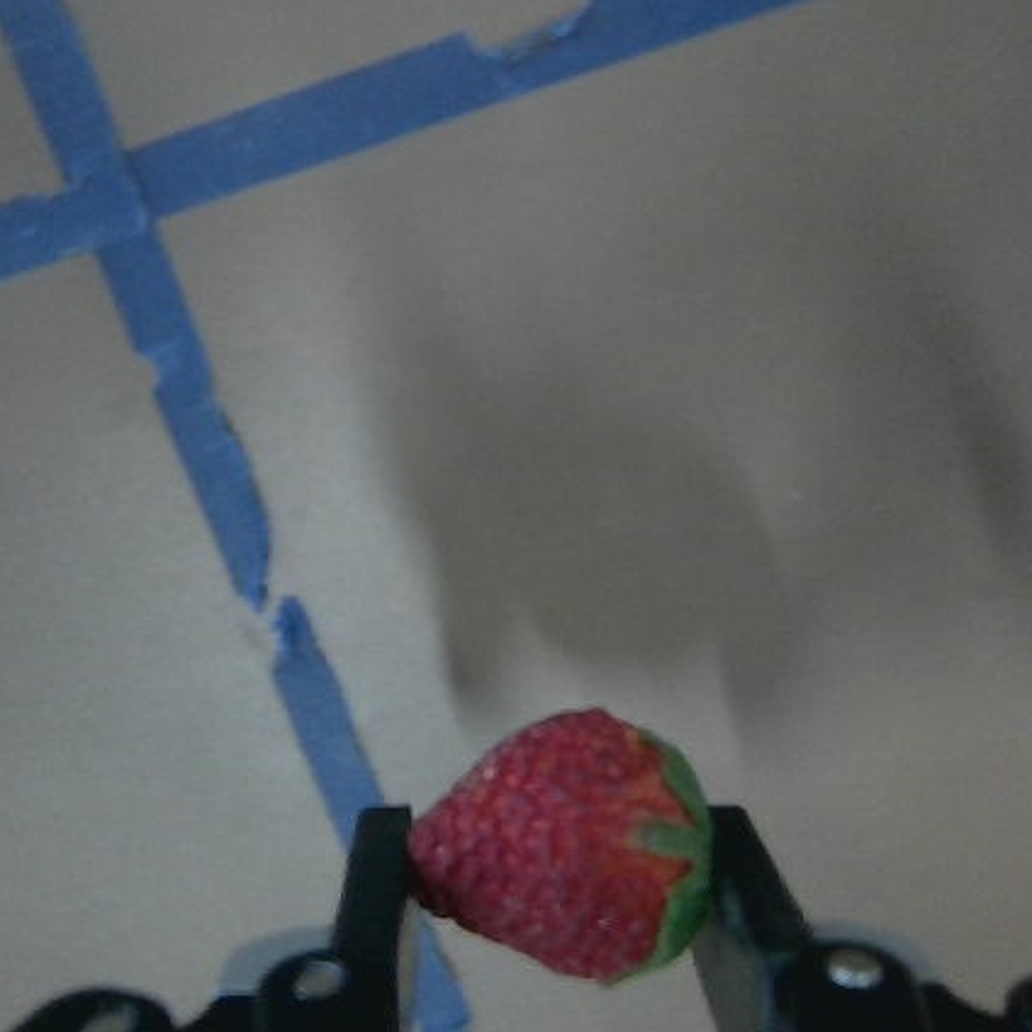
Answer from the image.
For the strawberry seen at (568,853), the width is 3.3 cm.
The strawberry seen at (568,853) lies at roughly 13.2 cm from the camera.
